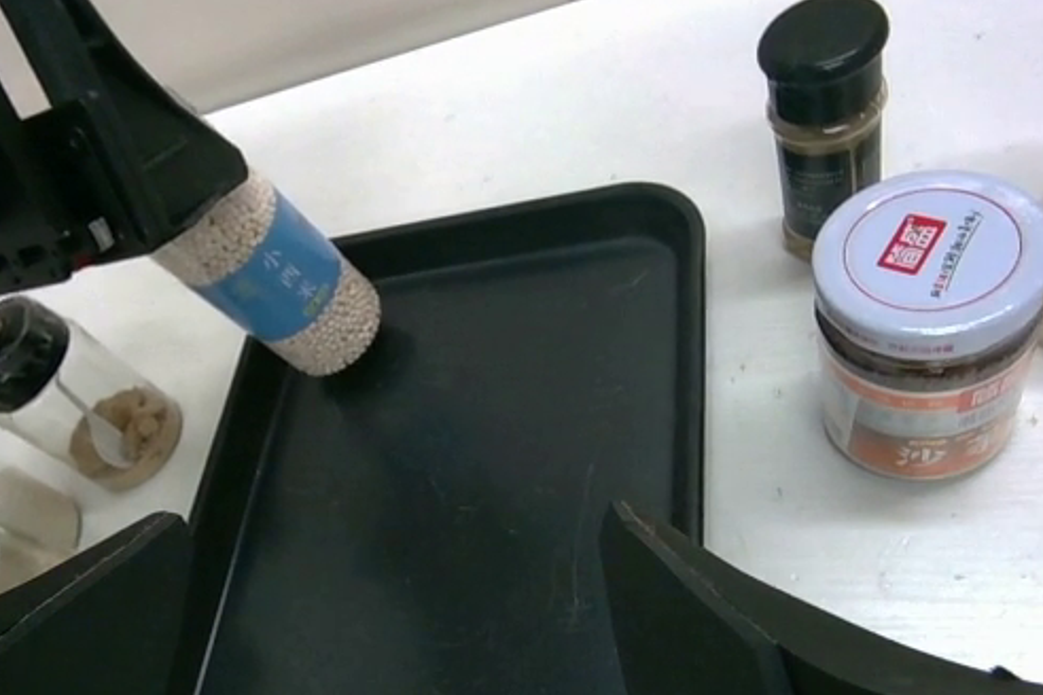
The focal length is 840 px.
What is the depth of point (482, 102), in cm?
51.3
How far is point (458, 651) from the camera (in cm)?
33.8
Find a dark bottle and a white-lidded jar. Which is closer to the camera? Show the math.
Dark bottle: at (821, 56), depth ~ 27.9 cm
White-lidded jar: at (938, 261), depth ~ 23.4 cm
Comparison: 23.4 < 27.9
Closer to the camera: white-lidded jar
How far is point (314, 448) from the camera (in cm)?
42.7
